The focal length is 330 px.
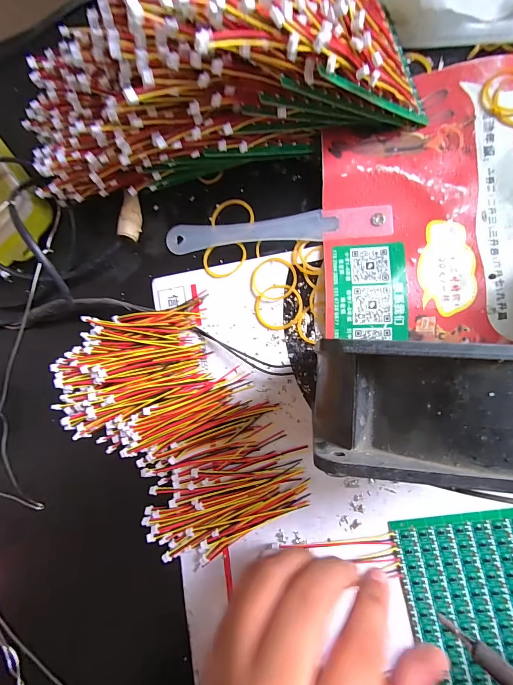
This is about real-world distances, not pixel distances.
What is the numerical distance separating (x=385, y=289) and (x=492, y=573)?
6.77 inches

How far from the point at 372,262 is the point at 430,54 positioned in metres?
0.15

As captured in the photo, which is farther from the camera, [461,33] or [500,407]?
[461,33]

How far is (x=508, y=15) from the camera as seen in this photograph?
207 mm

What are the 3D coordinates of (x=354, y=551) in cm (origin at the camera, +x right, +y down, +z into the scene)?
(5.9, 12.6, 19.8)

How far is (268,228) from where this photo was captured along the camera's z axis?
8.93 inches

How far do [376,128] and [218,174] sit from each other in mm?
112

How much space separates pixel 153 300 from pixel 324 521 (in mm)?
186

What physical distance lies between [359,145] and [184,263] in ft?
0.47

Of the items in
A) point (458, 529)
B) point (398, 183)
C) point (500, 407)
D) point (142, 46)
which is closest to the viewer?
point (500, 407)

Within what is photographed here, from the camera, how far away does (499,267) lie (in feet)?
0.65

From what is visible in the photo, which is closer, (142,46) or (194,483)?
(142,46)

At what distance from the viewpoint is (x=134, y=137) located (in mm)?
188

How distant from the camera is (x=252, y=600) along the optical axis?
0.508 feet

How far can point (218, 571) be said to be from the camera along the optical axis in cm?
20.8

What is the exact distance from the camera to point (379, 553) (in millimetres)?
195

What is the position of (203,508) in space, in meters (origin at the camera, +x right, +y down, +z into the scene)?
(-0.034, 0.106, 0.210)

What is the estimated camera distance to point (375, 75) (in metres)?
0.16

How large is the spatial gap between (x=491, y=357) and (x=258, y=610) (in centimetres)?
14.9

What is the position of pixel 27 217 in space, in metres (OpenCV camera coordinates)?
(-0.168, -0.092, 0.241)

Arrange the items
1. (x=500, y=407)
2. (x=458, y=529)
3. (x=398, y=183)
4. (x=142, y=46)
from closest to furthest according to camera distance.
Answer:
(x=500, y=407)
(x=142, y=46)
(x=458, y=529)
(x=398, y=183)

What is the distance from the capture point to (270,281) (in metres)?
0.22
